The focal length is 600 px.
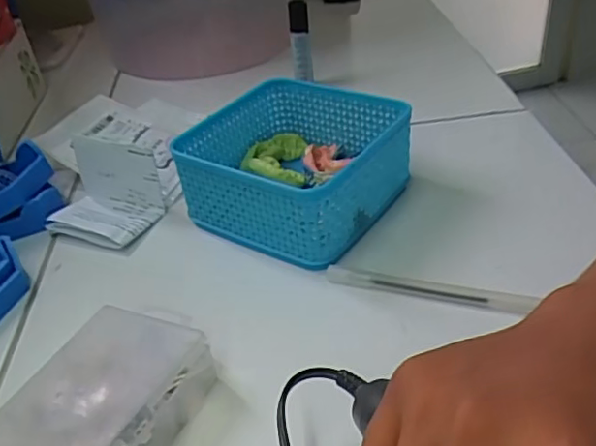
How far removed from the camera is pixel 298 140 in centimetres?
48.3

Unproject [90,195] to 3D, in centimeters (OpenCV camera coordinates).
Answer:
(-16.3, -2.1, 47.2)

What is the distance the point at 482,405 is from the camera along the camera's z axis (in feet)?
0.547

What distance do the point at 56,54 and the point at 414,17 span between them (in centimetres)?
50.7

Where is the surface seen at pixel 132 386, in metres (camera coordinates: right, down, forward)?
(-0.078, 0.078, 0.279)

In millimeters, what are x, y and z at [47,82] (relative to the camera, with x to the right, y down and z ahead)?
(-281, -157, 678)

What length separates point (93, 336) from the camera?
310mm

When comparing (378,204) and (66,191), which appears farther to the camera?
(66,191)

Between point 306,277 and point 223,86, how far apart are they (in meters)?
0.351

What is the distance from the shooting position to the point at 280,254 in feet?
1.286

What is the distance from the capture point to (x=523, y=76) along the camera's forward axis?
218.5 cm

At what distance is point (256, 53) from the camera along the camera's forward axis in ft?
2.583

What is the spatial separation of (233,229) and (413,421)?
9.66 inches

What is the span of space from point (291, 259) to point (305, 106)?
14.8cm

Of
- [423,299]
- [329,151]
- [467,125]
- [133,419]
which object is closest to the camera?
[133,419]

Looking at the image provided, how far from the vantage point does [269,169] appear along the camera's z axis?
43.9 centimetres

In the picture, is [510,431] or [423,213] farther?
[423,213]

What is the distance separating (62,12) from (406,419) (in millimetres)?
836

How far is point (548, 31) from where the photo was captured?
7.157 feet

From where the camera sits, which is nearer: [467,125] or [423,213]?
[423,213]

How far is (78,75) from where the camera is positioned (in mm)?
688

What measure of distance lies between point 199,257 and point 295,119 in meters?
0.148

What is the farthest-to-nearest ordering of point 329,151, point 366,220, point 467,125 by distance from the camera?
point 467,125, point 329,151, point 366,220
